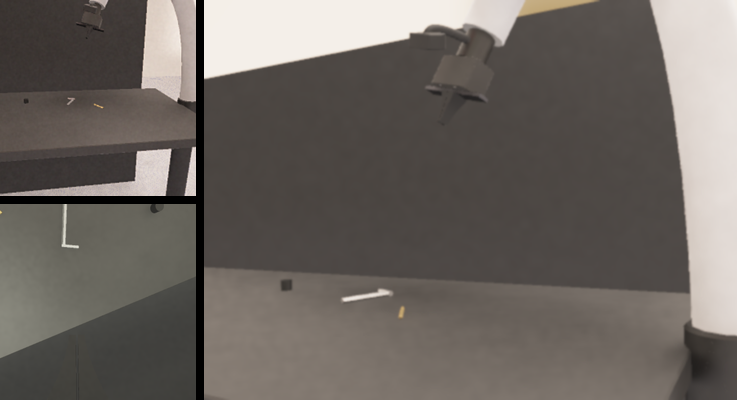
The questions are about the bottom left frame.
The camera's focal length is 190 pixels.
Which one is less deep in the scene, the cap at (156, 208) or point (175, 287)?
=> The cap at (156, 208)
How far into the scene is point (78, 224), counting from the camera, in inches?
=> Approx. 14.3 in
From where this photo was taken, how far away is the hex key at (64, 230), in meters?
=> Approx. 0.350 m
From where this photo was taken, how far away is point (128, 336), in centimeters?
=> Approx. 81.0 cm
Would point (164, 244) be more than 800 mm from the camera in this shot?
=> No
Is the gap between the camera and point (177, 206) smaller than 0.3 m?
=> No
